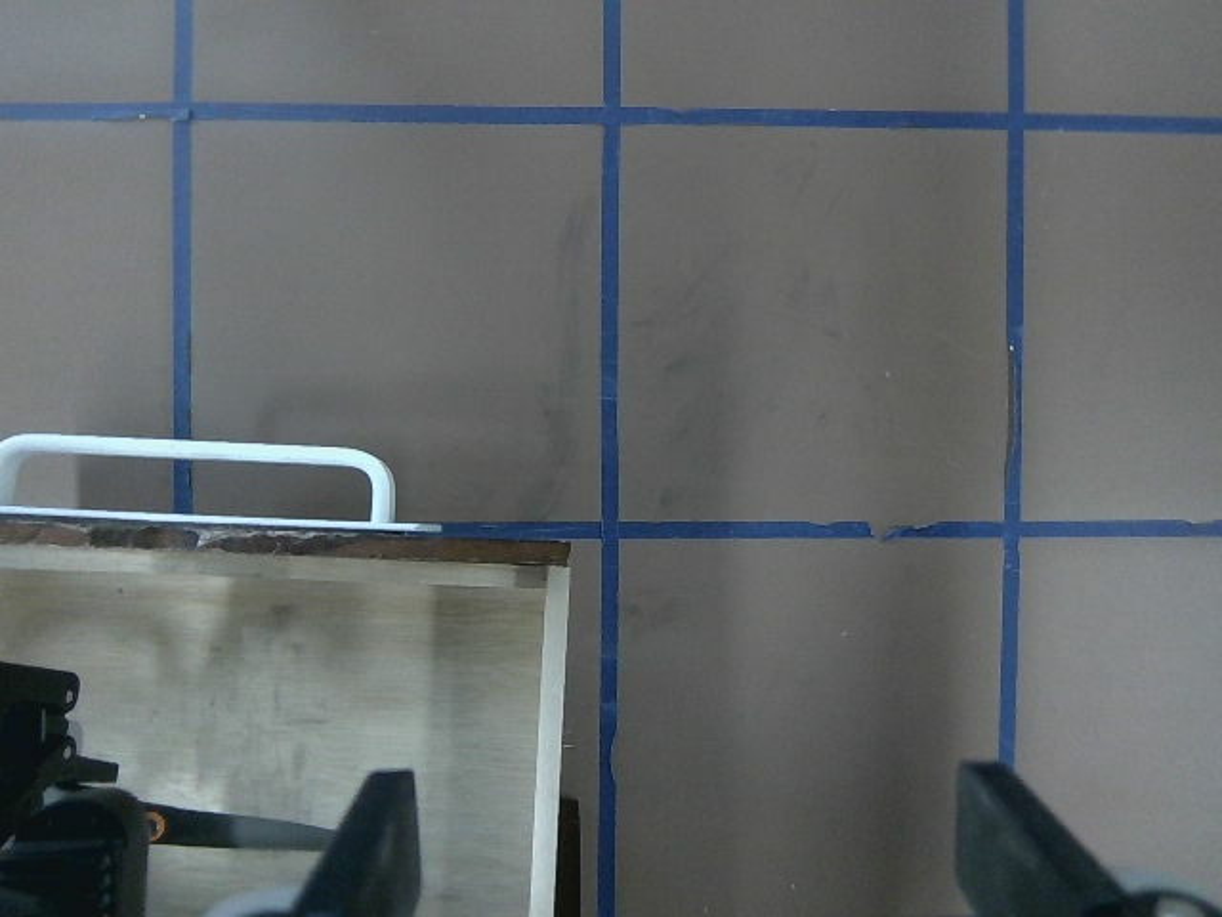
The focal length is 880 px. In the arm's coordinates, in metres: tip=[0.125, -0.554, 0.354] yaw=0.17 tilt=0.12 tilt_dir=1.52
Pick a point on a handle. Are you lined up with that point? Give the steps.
Handle: at (20, 447)
Where the gripper would land: (622, 573)
Offset right in the picture ≈ -0.252 m
Offset up in the picture ≈ 0.072 m
Picture right, in the arm's axes = (cos(yaw), sin(yaw)) = (cos(0.17), sin(0.17)) = (0.986, 0.169)
Picture up, in the arm's axes = (-sin(yaw), cos(yaw)) = (-0.169, 0.986)
Move = offset right × picture right + offset up × picture up = -0.252 × (0.986, 0.169) + 0.072 × (-0.169, 0.986) = (-0.261, 0.028) m
Target = tip + move = (0.125, -0.554) + (-0.261, 0.028) = (-0.136, -0.526) m
Length of the move = √((-0.261)² + 0.028²) = 0.262 m
Lined up (within 0.02 m)? 0.262 ≥ 0.02, so no
